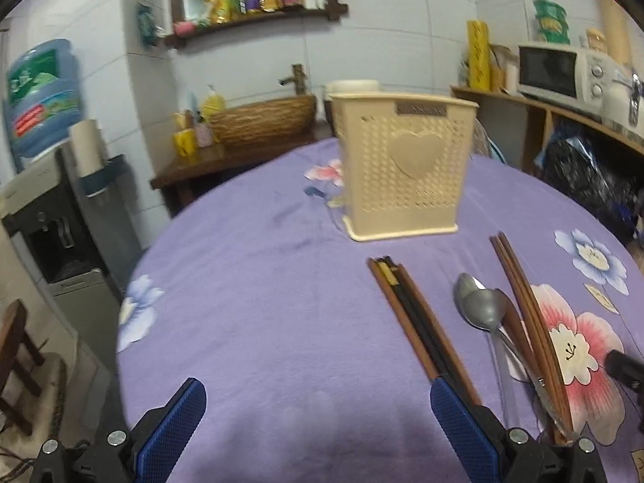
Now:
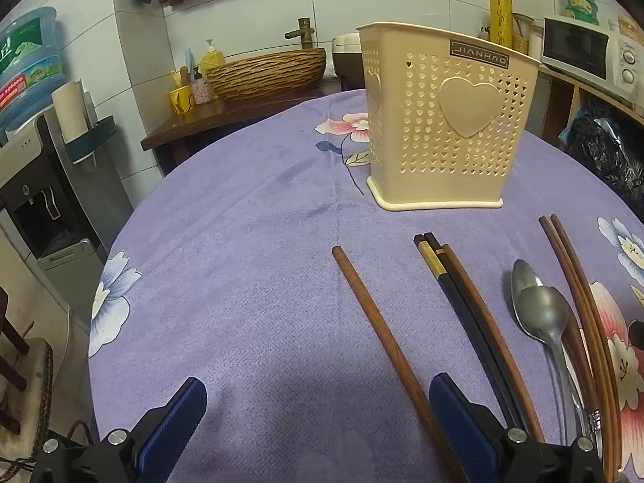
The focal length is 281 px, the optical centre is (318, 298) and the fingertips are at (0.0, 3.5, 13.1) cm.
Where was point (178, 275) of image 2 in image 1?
[195, 291]
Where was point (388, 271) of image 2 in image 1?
[354, 286]
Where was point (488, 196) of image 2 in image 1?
[442, 224]
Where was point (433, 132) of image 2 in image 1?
[388, 177]
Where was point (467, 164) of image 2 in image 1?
[420, 199]
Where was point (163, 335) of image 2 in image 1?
[183, 334]
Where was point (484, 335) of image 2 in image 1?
[427, 328]
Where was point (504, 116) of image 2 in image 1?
[448, 156]
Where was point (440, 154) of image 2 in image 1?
[396, 193]
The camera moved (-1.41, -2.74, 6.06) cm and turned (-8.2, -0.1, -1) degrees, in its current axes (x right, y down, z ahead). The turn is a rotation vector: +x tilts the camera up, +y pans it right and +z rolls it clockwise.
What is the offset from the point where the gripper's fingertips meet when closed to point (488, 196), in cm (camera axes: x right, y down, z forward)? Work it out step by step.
In image 1: (442, 224)
Lens distortion: too large to triangulate
Depth: about 21.5 cm
Right of the camera: about 15.8 cm
Down from the camera: about -9.5 cm
From the fingertips = (right, down, depth) - fingertips = (15.8, -9.5, 21.5) - (0.0, 3.5, 13.1) = (15.8, -13.0, 8.4) cm
Would the fingertips close on that exact spot? no
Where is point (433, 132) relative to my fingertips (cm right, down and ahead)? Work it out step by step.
In image 1: (388, 177)
Lens distortion: too large to triangulate
Depth: about 16.8 cm
Right of the camera: about 8.5 cm
Down from the camera: about -12.2 cm
From the fingertips = (right, down, depth) - fingertips = (8.5, -12.2, 16.8) - (0.0, 3.5, 13.1) = (8.5, -15.7, 3.7) cm
Would the fingertips close on that exact spot? no
